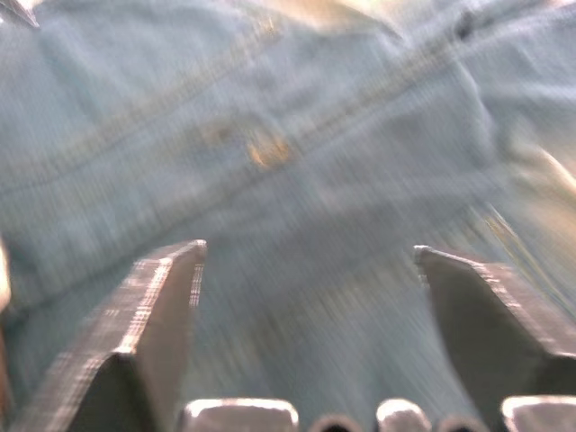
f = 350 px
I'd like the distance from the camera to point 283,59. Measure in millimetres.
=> 223 mm, roughly.
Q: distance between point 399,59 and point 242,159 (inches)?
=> I get 4.6 in.
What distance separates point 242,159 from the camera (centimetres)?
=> The depth is 18.5 cm.
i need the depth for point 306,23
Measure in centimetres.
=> It's 24.1 cm away.
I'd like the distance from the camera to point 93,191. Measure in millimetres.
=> 186 mm.
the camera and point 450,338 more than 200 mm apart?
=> no
